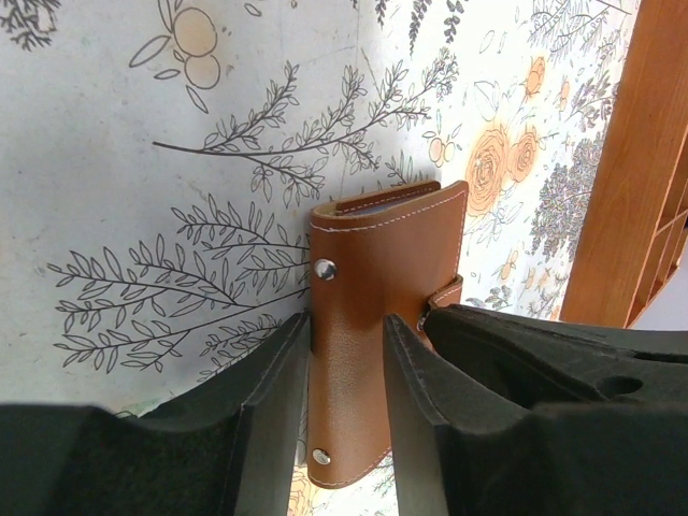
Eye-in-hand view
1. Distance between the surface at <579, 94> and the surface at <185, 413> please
Roughly 29.2 cm.
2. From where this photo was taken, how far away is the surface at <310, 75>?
12.5 cm or so.
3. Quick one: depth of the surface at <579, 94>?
It's 27.7 cm away.
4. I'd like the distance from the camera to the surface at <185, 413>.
Close to 7.1 cm.
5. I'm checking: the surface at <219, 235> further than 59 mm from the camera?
Yep.
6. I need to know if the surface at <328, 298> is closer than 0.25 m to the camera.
Yep.
